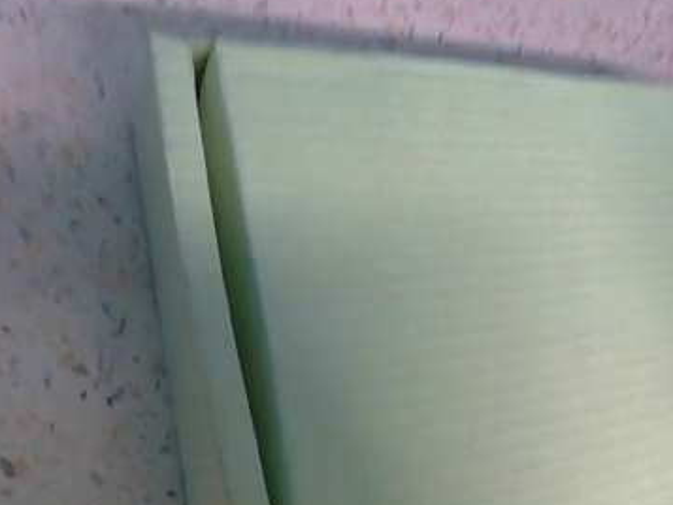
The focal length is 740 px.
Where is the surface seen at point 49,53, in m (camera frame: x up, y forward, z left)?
(0.040, 0.155, 0.058)

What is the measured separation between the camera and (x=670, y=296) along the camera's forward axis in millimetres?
156

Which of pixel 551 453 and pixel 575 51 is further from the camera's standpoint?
pixel 575 51

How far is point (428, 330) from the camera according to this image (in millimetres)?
126

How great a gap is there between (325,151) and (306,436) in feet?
0.158

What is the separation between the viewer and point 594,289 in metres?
0.146

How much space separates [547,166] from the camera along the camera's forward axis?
0.151m

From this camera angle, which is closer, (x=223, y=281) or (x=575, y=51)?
(x=223, y=281)

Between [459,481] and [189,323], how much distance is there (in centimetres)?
5.2

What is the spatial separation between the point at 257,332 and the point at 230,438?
0.054ft

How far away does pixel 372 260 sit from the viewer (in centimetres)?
12.5

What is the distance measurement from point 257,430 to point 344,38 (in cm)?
11.3

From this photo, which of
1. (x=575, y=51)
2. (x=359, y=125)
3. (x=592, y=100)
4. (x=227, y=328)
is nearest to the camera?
(x=227, y=328)

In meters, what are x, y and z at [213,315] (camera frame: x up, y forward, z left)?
(-0.010, 0.111, 0.018)

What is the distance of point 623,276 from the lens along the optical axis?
0.496 feet

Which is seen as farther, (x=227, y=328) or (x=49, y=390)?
(x=49, y=390)

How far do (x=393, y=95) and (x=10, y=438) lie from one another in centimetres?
9.3

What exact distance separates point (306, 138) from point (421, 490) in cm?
6.2

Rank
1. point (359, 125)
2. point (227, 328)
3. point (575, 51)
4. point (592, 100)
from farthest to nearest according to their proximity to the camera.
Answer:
point (575, 51)
point (592, 100)
point (359, 125)
point (227, 328)

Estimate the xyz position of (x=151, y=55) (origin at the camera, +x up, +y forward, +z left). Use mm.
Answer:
(31, 121, 29)

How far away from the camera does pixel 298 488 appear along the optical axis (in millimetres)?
107

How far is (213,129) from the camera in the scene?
12.2 cm

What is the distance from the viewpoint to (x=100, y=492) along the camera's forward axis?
135mm
